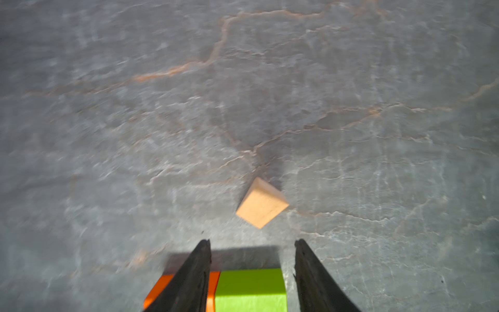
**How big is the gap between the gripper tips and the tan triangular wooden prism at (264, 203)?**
Roughly 60 millimeters.

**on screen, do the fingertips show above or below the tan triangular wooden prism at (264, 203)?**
Below.

